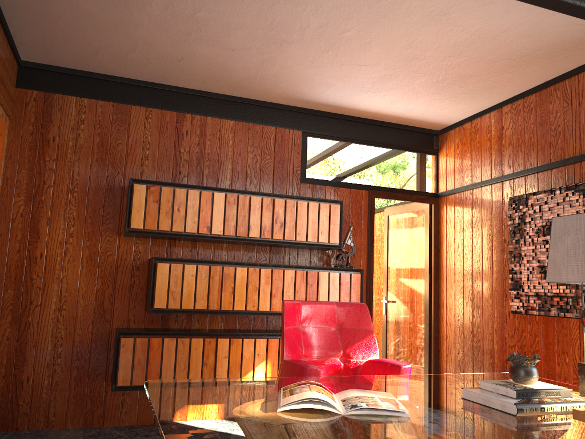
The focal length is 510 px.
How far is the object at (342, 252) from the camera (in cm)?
417.2
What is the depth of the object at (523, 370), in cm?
191.3
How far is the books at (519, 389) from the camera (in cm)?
188.7
